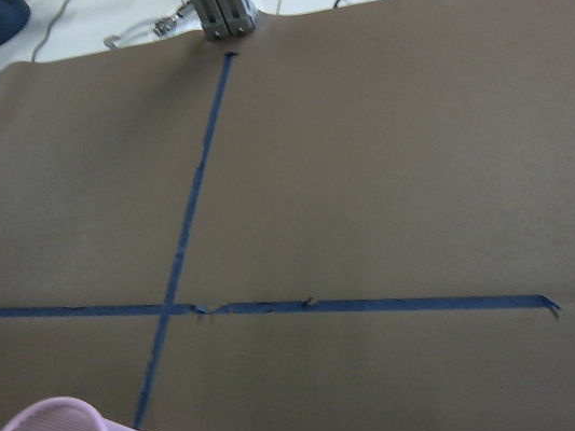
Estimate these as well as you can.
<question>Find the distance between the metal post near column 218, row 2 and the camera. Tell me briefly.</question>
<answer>Depth: 60.4 cm.</answer>
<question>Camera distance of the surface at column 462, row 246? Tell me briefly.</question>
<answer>Looks like 40.0 cm.</answer>
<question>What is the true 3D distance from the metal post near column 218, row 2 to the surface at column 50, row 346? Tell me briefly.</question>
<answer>Looks like 42.5 cm.</answer>
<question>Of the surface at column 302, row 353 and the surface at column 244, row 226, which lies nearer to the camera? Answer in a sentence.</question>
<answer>The closer one is the surface at column 302, row 353.</answer>
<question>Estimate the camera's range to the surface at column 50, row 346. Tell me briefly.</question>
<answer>Around 46.0 cm.</answer>
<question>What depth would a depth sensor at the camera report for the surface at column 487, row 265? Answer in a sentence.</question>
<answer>The camera is 38.5 cm from the surface at column 487, row 265.</answer>
